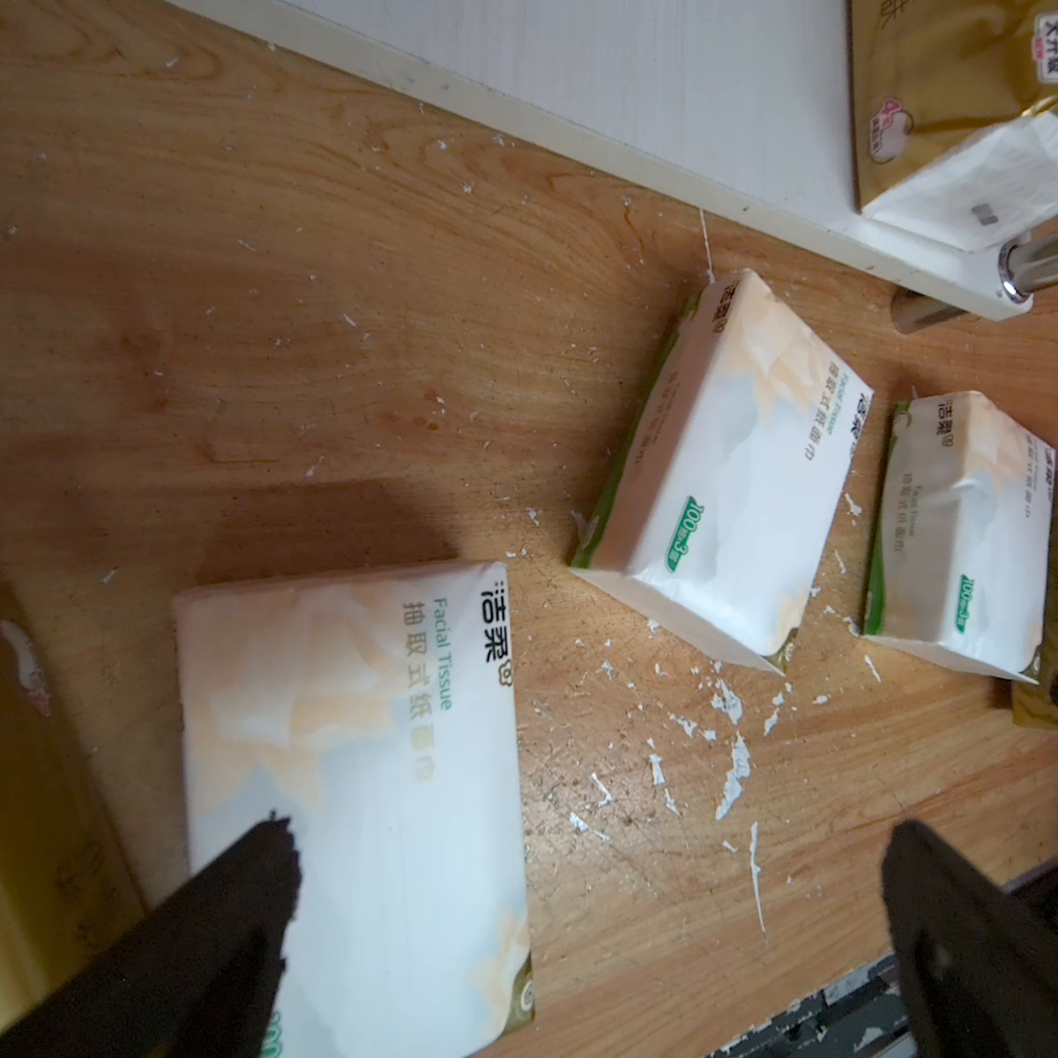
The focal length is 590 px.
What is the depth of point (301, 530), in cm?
20.5
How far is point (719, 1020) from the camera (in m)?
0.276
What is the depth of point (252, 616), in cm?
15.2
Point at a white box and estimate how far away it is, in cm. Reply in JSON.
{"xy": [710, 523], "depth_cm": 22.1}
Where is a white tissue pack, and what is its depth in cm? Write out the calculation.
Pixel: (957, 575)
Opposite edges: (880, 518), (1048, 544)
Size in pixels = sqrt((1048 - 880)^2 + (544 - 518)^2) = 170 px
Physical size: about 8.9 cm
Depth = focal length * physical size / size in pixels = 590 * 8.9 / 170 = 30.9 cm
